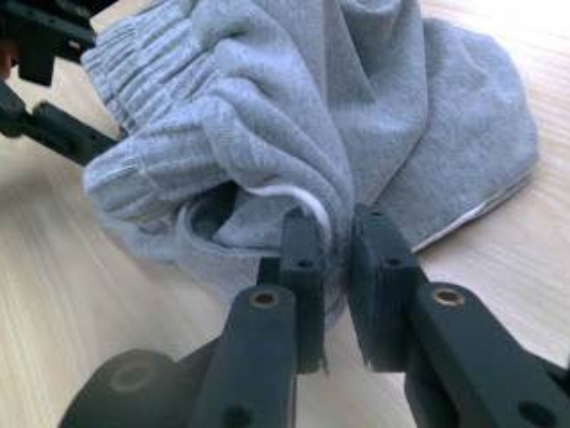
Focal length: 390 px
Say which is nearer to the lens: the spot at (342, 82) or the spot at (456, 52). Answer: spot at (342, 82)
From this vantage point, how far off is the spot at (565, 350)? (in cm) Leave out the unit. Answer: 13.3
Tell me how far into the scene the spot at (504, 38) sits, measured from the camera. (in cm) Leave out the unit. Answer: 23.4
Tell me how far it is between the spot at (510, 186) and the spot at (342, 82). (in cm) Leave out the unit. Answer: 8.9
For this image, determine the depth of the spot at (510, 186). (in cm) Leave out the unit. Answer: 17.2
